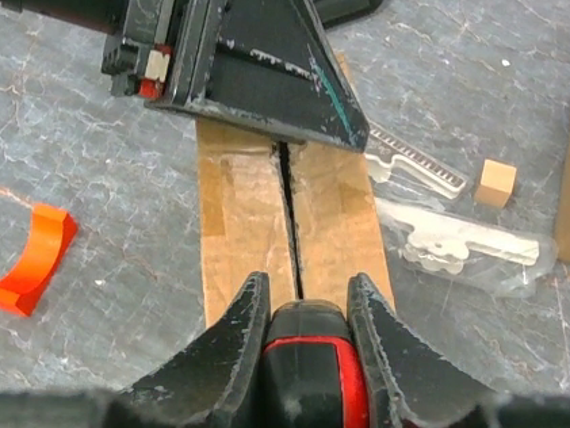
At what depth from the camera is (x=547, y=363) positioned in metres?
0.39

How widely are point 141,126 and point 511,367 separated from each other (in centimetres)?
34.5

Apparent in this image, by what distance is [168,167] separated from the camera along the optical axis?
1.570 feet

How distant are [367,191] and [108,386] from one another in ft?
0.76

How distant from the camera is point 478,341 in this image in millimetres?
401

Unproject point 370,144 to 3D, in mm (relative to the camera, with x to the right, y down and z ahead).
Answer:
(70, -56, 470)

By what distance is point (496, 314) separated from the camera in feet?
1.35

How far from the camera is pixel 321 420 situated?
9.2 cm

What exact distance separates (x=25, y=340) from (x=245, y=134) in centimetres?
23.7

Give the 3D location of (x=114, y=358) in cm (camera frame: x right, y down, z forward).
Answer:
(-11.5, 9.8, 40.3)

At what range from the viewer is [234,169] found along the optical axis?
0.28 metres

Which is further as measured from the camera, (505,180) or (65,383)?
(505,180)

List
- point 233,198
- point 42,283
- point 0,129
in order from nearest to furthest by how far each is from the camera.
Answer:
point 233,198 < point 42,283 < point 0,129

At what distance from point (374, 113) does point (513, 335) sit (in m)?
0.22

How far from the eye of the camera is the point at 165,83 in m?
0.21

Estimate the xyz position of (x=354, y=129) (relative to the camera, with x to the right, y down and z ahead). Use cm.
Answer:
(2.8, -3.4, 23.4)

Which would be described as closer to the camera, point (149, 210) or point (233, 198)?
point (233, 198)

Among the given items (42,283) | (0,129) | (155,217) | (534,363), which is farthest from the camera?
(0,129)

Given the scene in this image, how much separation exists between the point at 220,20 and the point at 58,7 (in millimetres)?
60

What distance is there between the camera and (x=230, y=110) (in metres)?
0.20

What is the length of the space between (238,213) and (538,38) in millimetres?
417

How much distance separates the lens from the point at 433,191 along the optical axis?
1.474 feet

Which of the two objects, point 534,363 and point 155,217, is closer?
point 534,363
